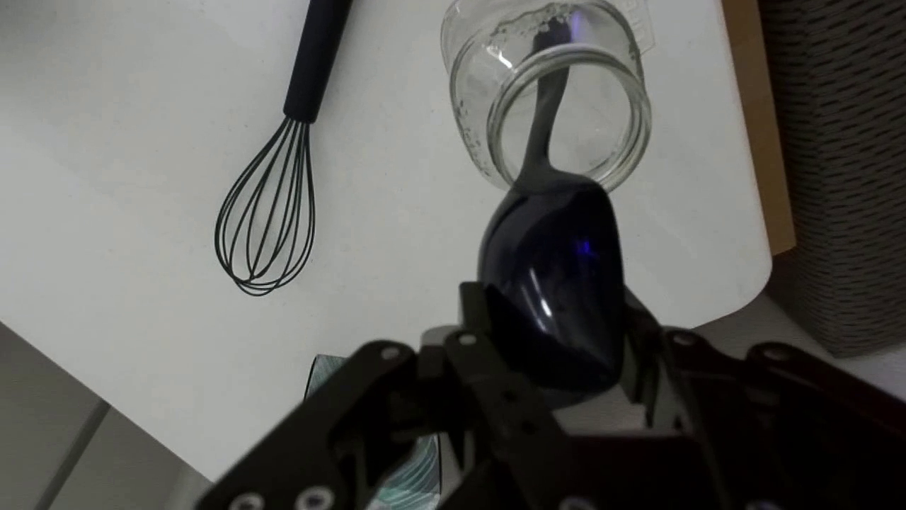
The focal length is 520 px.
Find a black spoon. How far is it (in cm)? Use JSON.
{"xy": [548, 257], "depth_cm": 14.5}
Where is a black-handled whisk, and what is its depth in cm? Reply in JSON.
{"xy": [262, 250], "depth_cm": 42.2}
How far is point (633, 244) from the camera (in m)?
0.431
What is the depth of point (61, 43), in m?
0.334
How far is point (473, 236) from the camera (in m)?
0.423
